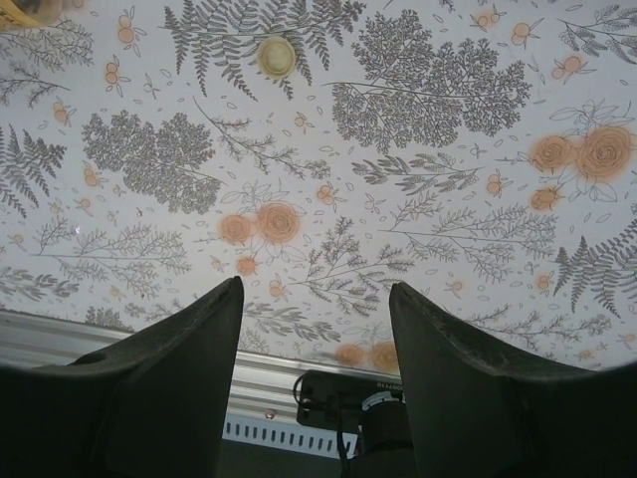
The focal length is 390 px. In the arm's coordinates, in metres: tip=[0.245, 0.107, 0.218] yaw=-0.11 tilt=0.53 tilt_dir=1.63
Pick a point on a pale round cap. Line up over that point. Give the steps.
Pale round cap: at (276, 55)
Going straight down, the gripper lands at: (341, 180)
Error right in the image ≈ -0.054 m
Error up in the image ≈ 0.102 m
Image right, in the arm's axes = (cos(yaw), sin(yaw)) = (cos(-0.11), sin(-0.11)) = (0.994, -0.110)
Image up, in the arm's axes = (-sin(yaw), cos(yaw)) = (0.110, 0.994)
Move = error right × image right + error up × image up = -0.054 × (0.994, -0.110) + 0.102 × (0.110, 0.994) = (-0.042, 0.107) m
Goal = tip + move = (0.245, 0.107) + (-0.042, 0.107) = (0.203, 0.214) m
Distance to move = √((-0.042)² + 0.107²) = 0.115 m
Lined up to begin with (within 0.02 m)? 0.115 ≥ 0.02, so no
